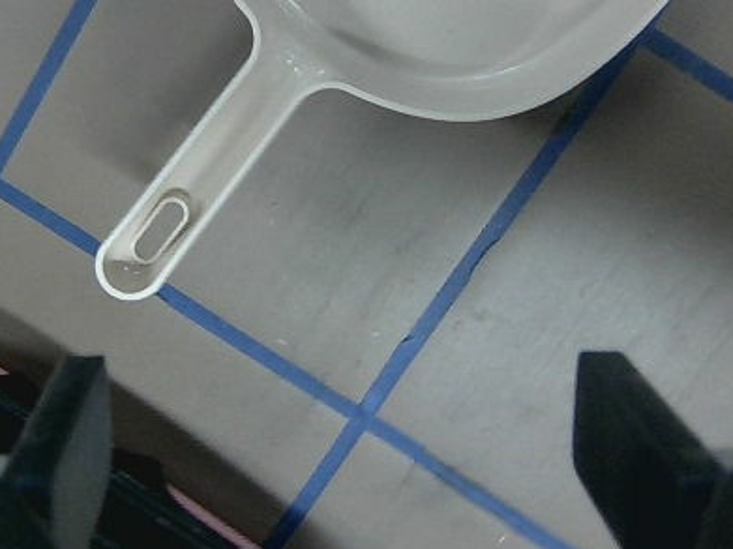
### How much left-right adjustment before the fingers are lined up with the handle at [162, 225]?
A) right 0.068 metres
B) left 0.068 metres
B)

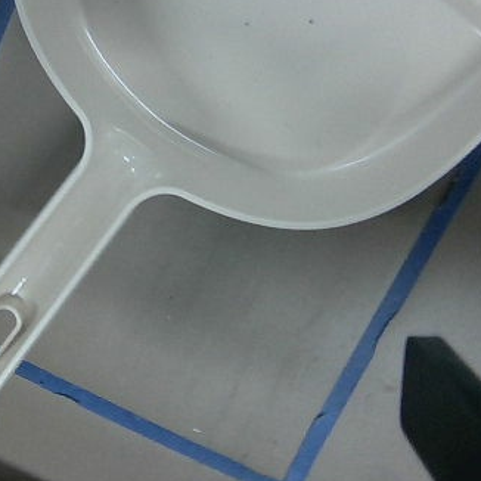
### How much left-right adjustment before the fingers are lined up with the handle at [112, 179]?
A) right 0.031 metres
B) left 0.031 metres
B)

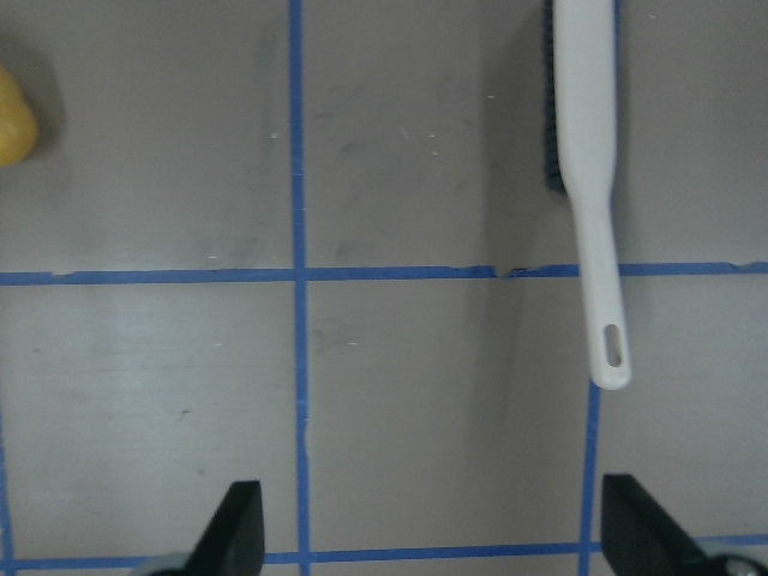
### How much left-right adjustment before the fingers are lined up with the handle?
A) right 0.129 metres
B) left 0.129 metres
A)

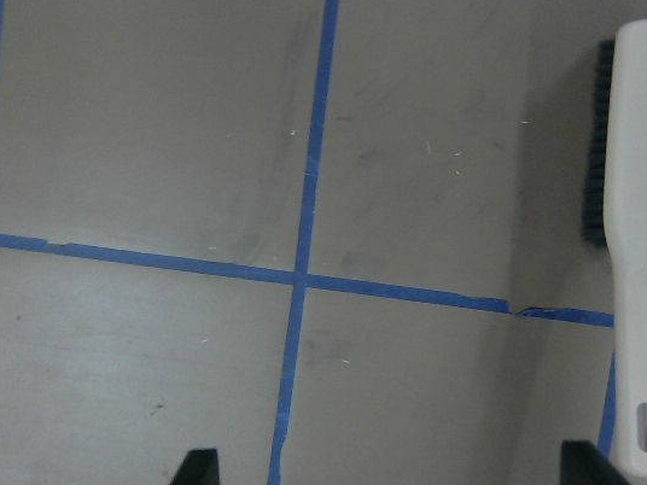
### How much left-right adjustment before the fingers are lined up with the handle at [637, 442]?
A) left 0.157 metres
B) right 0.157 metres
B)

